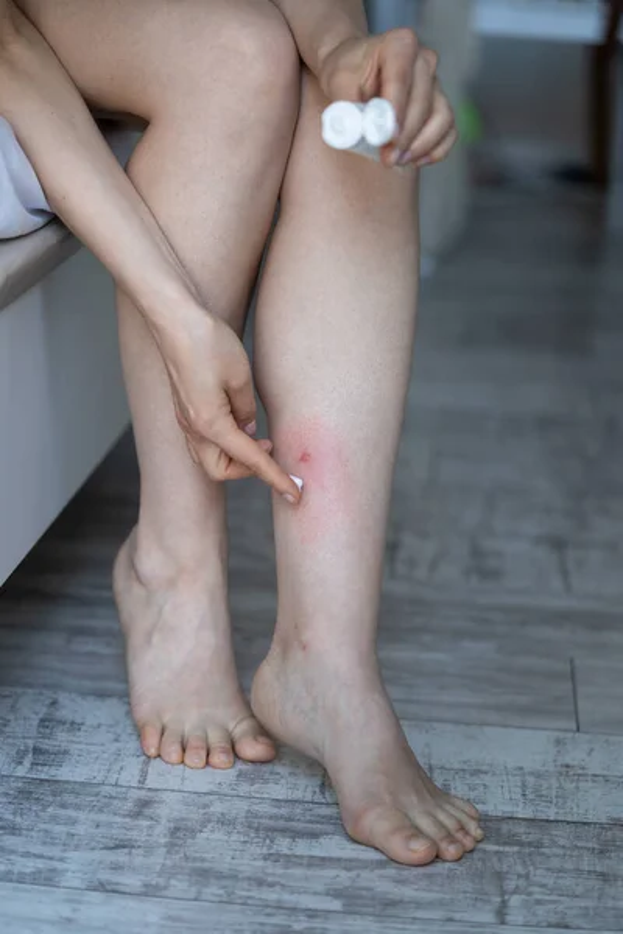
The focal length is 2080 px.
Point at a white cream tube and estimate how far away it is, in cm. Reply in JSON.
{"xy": [360, 126], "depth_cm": 141.8}
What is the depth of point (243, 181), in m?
1.597
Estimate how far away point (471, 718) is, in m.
1.776
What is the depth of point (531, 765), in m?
1.700
